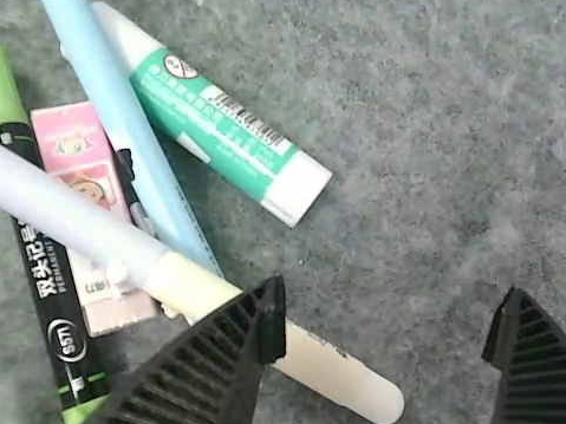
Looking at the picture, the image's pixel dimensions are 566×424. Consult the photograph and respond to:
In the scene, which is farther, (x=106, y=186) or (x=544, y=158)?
(x=544, y=158)

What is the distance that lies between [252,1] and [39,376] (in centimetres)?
12.7

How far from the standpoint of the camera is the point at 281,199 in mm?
144

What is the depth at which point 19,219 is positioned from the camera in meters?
0.139

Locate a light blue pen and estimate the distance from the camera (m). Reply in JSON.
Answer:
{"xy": [106, 92], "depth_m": 0.144}

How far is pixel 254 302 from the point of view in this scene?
0.115 m

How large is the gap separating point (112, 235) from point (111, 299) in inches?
0.68

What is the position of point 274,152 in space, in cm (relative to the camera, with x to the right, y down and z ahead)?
(-0.2, -1.6, 14.7)

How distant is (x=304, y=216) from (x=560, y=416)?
0.299ft

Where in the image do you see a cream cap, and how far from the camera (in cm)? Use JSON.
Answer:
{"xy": [338, 378], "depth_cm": 13.6}

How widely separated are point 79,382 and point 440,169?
119 millimetres

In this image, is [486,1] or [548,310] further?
[486,1]

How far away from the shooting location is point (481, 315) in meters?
0.159

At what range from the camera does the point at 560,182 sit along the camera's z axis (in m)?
0.174

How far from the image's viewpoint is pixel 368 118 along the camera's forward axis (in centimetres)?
17.2

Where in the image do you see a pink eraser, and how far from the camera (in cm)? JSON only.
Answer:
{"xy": [79, 176], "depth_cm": 14.0}

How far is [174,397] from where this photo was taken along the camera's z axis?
0.089 metres

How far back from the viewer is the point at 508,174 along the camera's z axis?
0.565ft

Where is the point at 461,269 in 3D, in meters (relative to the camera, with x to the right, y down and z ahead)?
(0.056, 0.018, 0.162)
